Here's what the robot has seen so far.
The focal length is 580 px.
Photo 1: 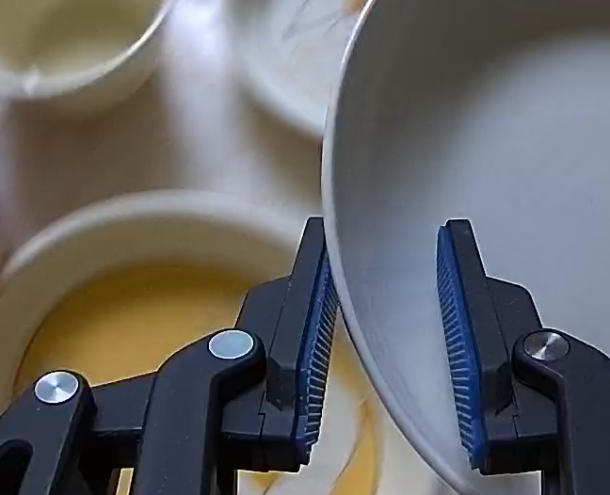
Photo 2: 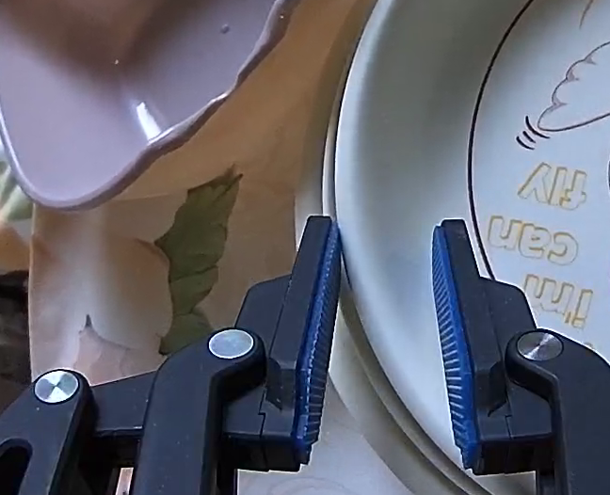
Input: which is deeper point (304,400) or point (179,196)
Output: point (179,196)
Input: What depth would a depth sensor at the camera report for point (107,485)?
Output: approx. 3.1 in
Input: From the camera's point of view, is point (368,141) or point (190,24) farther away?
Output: point (190,24)
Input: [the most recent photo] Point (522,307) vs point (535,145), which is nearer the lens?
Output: point (522,307)
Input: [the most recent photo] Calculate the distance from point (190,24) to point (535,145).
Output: approx. 6.2 in
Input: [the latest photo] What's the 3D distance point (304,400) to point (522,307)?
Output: approx. 1.5 in
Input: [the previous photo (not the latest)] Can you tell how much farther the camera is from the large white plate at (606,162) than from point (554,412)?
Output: approx. 2.1 in
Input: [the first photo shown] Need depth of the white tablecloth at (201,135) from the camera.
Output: approx. 11.0 in
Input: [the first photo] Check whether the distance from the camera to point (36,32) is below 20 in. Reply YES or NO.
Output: YES
